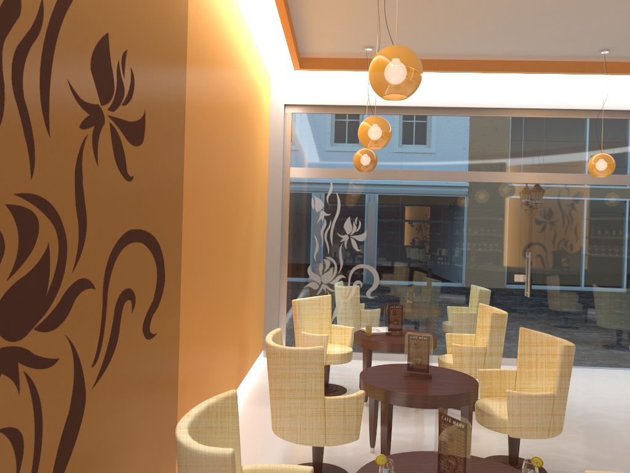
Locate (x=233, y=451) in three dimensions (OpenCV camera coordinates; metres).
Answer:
(-0.27, 0.71, 1.80)

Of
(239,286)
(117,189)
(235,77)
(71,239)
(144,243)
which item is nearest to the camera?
(71,239)

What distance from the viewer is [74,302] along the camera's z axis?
2112mm

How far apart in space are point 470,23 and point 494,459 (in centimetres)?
428

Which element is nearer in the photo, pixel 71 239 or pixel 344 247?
pixel 71 239

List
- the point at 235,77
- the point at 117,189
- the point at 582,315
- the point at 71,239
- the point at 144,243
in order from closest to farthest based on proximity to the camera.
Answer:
the point at 71,239
the point at 117,189
the point at 144,243
the point at 235,77
the point at 582,315

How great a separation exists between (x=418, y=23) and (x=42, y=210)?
4940 mm

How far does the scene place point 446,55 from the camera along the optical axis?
683 centimetres

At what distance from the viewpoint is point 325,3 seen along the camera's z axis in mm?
5374

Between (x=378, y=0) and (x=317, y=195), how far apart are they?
116 inches

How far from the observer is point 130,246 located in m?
2.66

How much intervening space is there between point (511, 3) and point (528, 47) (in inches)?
53.7

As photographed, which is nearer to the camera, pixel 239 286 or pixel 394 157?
pixel 239 286

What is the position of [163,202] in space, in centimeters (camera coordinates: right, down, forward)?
(-87, -19, 313)

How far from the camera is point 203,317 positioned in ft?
13.6

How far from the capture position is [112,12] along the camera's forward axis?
2378 mm

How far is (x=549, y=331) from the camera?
745cm

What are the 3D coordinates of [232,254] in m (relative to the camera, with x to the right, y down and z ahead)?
(-0.79, 0.17, 5.22)

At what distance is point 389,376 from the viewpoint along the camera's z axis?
161 inches

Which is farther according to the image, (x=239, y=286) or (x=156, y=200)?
(x=239, y=286)

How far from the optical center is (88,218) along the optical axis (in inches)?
86.9

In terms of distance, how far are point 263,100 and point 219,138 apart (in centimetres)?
258

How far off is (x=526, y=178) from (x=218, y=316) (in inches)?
192
